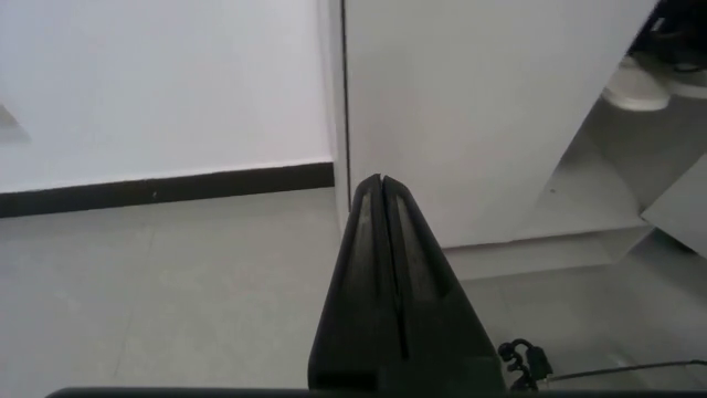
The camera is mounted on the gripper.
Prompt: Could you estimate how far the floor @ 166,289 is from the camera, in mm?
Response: The depth is 608 millimeters.

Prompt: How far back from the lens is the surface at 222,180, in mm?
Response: The depth is 677 millimeters.

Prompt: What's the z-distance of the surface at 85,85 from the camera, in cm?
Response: I'd say 52.4 centimeters.

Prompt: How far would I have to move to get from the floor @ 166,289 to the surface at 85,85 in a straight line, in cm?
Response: ~33.7 centimeters

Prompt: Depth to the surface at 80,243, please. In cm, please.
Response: Estimated at 65.7 centimeters.

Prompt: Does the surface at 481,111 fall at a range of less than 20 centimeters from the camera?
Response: No.

